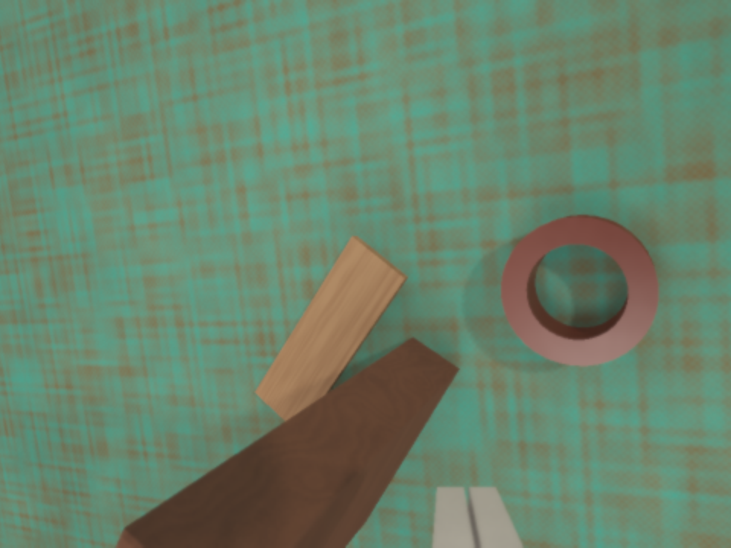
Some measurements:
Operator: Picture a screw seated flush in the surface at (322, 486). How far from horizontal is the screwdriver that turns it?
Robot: ~0°
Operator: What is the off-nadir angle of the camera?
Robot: ~27°
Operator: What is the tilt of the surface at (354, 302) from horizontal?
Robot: ~0°
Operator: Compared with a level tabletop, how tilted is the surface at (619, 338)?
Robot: ~0°
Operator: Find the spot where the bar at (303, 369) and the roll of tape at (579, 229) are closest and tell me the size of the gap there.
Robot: ~0.04 m
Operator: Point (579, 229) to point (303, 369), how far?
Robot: ~0.13 m
